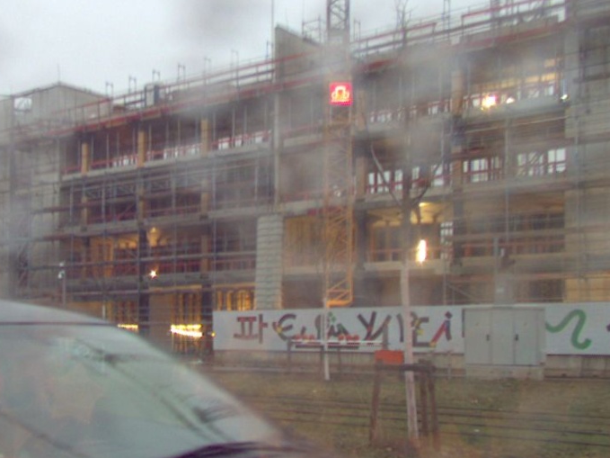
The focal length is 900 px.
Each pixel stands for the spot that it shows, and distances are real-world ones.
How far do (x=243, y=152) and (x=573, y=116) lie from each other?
61.7 ft

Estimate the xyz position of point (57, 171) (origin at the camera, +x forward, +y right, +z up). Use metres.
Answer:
(64.31, -18.27, 4.24)

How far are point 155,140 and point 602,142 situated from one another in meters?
32.0

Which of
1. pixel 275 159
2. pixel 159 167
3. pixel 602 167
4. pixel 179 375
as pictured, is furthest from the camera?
pixel 159 167

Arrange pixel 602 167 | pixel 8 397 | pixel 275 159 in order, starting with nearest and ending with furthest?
pixel 8 397
pixel 602 167
pixel 275 159

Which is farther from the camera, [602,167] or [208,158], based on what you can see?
[208,158]

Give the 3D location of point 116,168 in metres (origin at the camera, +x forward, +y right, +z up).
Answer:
(61.33, -13.17, 4.13)

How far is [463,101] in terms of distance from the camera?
11.1m

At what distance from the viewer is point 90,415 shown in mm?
3790

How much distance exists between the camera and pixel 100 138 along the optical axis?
209 ft

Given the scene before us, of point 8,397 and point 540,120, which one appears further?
point 540,120

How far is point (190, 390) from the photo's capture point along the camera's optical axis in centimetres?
339

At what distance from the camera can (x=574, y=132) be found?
4614 cm

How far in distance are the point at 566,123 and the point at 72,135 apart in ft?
109

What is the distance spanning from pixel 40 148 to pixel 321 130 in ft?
70.1

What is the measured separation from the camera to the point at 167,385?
3.45 metres

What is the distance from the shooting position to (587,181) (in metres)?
45.6

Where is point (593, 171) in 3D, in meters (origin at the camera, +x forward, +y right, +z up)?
(45.48, 12.87, 2.44)

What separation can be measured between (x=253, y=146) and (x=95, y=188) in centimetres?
1244

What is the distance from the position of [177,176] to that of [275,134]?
27.7 ft

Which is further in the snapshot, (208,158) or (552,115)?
(208,158)

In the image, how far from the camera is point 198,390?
338 centimetres

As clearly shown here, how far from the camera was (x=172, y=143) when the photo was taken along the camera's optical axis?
65136mm
